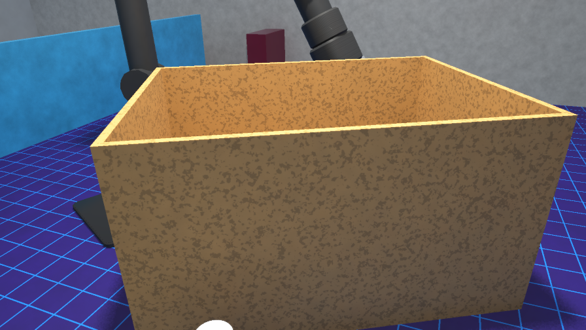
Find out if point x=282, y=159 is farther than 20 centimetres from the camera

Yep.

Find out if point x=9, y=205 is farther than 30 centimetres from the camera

Yep.

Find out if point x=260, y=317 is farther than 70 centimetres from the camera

Nope.

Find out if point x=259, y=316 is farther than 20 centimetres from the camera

Yep.

